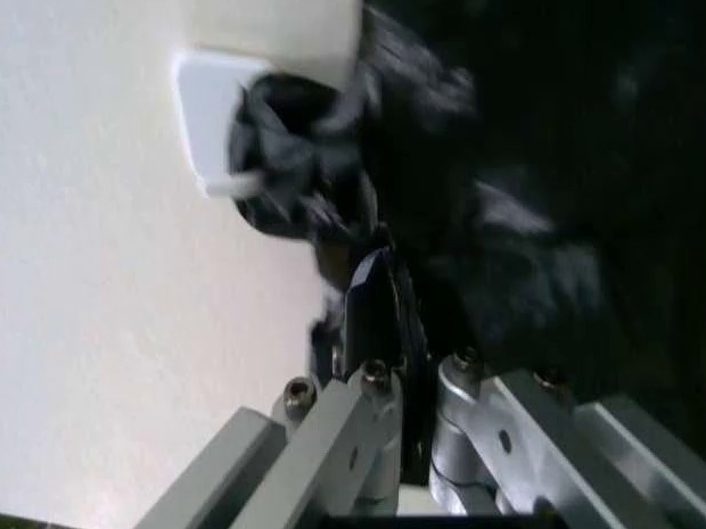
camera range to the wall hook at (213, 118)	6.7 in
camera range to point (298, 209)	5.4 in
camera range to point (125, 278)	9.7 in
